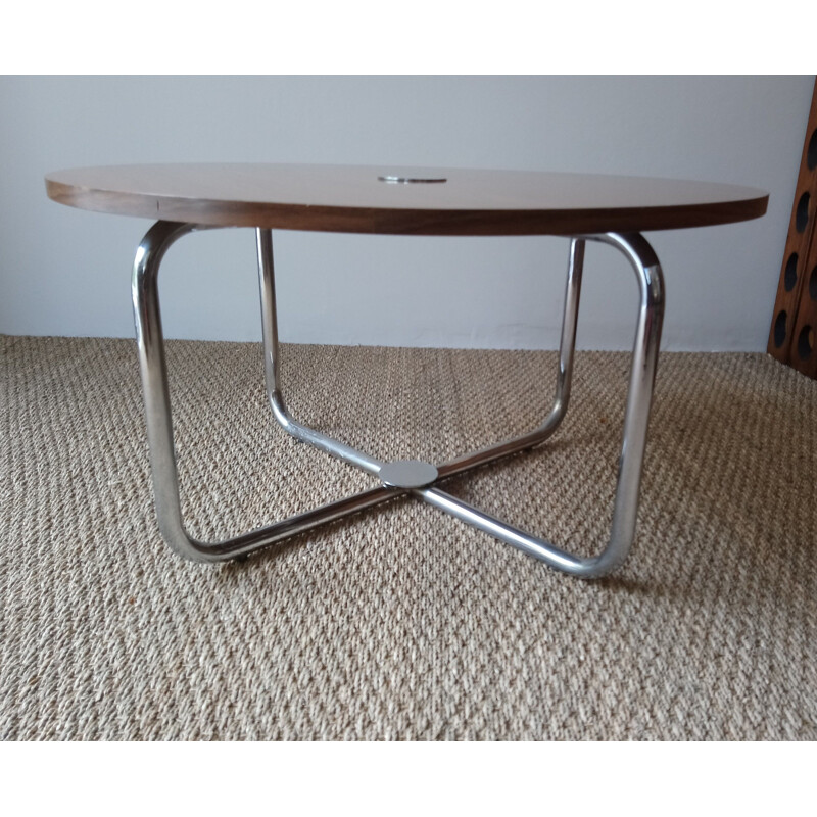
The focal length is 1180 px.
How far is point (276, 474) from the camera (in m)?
1.77
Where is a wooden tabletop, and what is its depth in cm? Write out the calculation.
Location: (398, 200)
Endpoints: (46, 185), (761, 205)
Span in the image = √((761 − 46)² + (205 − 185)²) = 715 px
Actual span ≈ 75.1 cm
Depth = focal length × actual span / span in the image = 1180 × 75.1 / 715 = 123.9 cm
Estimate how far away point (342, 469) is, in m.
1.79
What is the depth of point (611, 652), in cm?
135.5
